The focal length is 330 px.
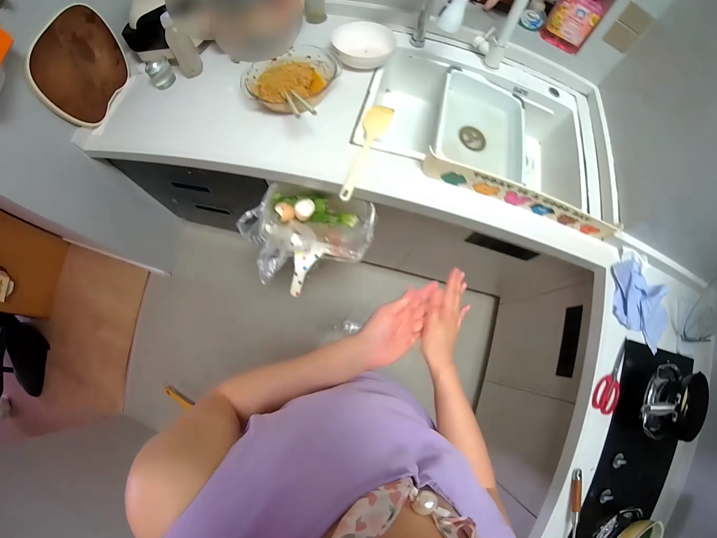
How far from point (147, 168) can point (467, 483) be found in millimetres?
1030

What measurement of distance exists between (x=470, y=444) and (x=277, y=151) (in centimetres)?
65.5

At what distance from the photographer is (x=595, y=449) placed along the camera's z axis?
52.8 centimetres

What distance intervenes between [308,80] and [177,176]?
47.4 cm

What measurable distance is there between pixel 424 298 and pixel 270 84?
0.562m

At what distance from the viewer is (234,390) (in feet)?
1.210

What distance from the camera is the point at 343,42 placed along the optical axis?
2.195 feet

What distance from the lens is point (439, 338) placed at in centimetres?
45.5

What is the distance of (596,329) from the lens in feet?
1.989

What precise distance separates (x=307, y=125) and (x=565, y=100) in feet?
2.452

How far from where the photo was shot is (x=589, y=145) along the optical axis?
69.9 centimetres

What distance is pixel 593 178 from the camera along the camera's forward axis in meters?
0.676

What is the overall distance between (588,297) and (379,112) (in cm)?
70.1

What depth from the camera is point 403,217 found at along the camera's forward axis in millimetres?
1230

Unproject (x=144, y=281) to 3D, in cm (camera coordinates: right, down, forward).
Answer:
(-102.4, 5.1, 131.4)

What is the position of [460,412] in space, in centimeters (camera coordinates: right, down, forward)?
(14.6, 20.6, 42.0)

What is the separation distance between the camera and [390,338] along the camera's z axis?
405mm

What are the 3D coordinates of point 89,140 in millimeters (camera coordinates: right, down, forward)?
(-759, -374, 629)
